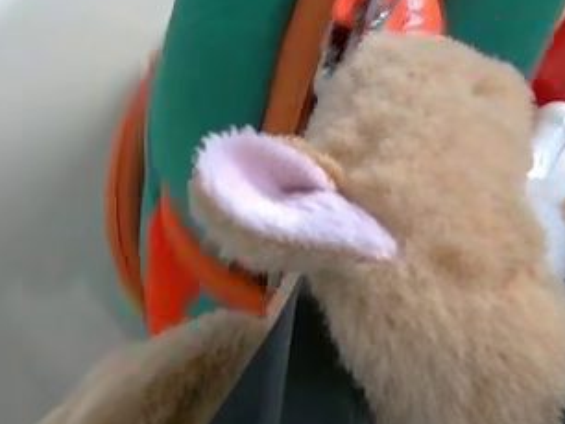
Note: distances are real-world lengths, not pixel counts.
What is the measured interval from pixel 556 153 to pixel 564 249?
0.052 feet

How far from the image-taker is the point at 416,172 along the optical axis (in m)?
0.070

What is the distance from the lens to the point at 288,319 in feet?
0.227

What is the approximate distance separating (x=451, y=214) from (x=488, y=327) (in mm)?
12

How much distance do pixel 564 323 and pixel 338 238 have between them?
0.074ft

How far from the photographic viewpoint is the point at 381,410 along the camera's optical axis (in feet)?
0.209

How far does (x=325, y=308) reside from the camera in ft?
0.225

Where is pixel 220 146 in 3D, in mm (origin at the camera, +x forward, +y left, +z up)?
(70, 6, 6)

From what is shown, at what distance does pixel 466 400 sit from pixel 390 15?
0.060 metres

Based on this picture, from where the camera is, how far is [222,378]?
0.287ft

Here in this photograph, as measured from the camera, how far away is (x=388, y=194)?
0.225 ft

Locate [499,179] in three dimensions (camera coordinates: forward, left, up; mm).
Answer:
(73, -22, 3)

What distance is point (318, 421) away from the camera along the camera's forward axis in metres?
0.060

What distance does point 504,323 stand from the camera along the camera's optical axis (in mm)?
63

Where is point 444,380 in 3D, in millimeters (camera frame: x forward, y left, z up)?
(62, -14, -15)

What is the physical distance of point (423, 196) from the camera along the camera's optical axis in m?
0.069

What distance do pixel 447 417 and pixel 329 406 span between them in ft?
0.035
